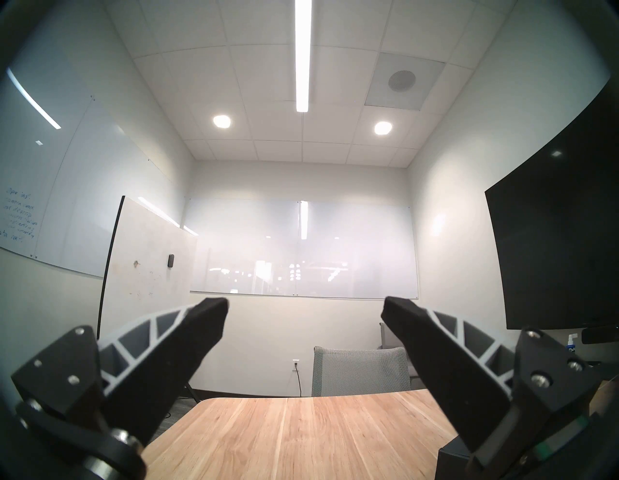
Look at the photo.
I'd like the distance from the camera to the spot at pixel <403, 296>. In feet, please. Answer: roughly 9.0 feet
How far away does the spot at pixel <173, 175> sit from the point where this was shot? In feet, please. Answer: roughly 8.9 feet
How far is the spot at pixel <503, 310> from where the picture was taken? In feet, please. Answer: roughly 4.8 feet
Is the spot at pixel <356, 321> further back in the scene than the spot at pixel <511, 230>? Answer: yep
